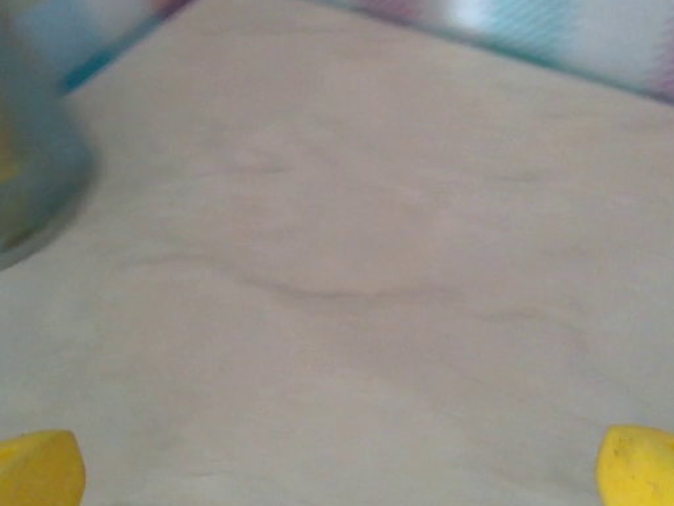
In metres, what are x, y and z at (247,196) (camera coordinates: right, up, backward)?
(-0.083, 0.052, -0.481)

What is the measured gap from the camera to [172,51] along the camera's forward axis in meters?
0.642

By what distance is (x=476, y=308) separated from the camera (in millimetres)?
383

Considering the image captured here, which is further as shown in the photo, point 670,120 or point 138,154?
point 138,154

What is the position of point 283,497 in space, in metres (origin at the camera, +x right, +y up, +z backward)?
(-0.035, -0.157, -0.327)

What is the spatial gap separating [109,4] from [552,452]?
2.355ft

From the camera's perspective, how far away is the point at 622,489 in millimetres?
87

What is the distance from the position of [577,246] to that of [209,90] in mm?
419

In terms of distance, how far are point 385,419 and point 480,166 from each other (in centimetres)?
24.0

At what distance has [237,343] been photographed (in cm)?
39.6

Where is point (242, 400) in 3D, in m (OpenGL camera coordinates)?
(-0.068, -0.106, -0.369)

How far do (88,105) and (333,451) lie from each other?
49.8cm

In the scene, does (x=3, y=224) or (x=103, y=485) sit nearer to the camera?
(x=103, y=485)

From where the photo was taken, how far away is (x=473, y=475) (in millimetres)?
318

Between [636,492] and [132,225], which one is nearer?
[636,492]

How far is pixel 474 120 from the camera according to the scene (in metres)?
0.493

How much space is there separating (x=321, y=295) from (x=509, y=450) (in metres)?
0.174

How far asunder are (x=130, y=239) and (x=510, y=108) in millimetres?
378

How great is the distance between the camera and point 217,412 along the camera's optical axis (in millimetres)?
367

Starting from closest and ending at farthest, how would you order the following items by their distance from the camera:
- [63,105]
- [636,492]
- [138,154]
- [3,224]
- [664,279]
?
[636,492]
[664,279]
[3,224]
[63,105]
[138,154]

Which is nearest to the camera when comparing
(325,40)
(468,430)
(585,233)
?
(468,430)

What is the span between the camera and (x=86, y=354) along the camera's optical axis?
16.15 inches

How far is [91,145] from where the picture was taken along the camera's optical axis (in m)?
0.535
